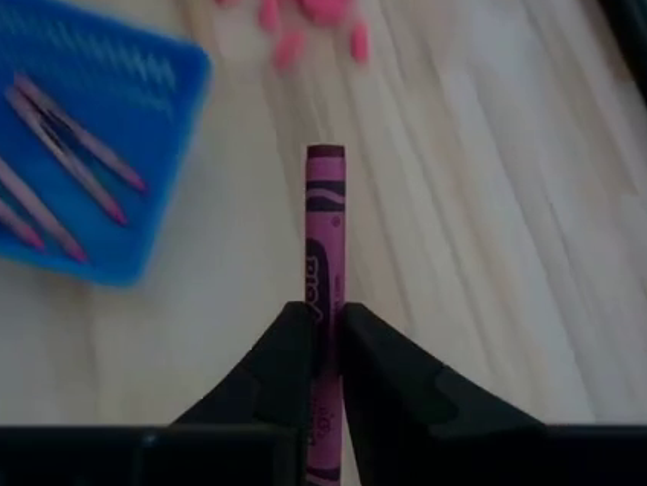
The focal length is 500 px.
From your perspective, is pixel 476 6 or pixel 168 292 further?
pixel 476 6

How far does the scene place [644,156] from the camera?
357mm

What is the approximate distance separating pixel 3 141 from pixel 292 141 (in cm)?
15.1

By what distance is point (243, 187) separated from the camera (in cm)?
26.9

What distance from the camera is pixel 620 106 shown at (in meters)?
0.364

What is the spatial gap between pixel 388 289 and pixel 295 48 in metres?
0.154

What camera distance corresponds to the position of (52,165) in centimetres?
23.9

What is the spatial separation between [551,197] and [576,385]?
0.374ft

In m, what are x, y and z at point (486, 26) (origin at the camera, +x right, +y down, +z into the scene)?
(0.111, -0.150, 0.350)

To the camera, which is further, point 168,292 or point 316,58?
point 316,58

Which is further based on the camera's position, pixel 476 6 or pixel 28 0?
pixel 476 6

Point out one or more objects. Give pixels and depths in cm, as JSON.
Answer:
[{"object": "maroon crayon", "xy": [324, 220], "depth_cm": 10.3}]

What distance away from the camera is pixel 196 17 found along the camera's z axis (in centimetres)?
28.9

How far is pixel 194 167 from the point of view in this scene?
10.37 inches

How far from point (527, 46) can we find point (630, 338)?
203 millimetres

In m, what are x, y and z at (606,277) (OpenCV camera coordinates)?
(0.173, 0.021, 0.320)

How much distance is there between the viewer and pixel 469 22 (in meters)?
0.347

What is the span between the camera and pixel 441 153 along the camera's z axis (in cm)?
31.1
